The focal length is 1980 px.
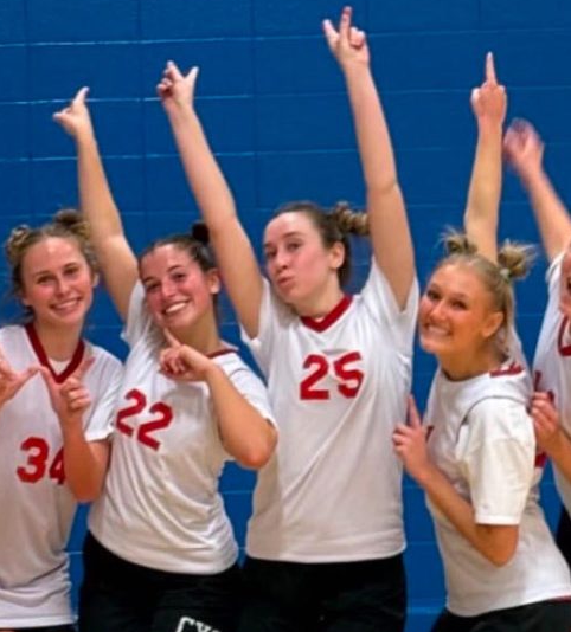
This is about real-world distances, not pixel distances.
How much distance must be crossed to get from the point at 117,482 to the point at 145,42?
11.6 ft

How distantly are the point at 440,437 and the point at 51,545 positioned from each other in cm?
97

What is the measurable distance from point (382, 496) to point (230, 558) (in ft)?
1.29

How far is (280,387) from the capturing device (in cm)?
470

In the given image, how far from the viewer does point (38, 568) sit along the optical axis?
472cm

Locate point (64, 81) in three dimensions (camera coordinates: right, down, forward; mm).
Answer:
(-878, -936, 7861)

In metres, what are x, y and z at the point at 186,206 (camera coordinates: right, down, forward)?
(-0.39, -0.44, 7.91)

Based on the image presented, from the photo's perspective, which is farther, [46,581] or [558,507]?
[558,507]

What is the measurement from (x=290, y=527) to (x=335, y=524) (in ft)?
0.35

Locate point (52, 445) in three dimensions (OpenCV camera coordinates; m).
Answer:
(-0.56, 0.31, 4.76)

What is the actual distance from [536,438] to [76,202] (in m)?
3.77

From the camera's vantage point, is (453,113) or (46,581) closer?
(46,581)

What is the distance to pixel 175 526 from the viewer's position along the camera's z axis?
15.3 ft

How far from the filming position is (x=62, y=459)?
15.4 ft

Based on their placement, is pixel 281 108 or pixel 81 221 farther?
pixel 281 108

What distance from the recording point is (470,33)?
26.2 feet

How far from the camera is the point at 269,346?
4.78 metres

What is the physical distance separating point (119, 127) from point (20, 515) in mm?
3416

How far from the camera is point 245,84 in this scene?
7916 mm

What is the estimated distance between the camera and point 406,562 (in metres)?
7.98

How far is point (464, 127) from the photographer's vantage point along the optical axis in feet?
26.2
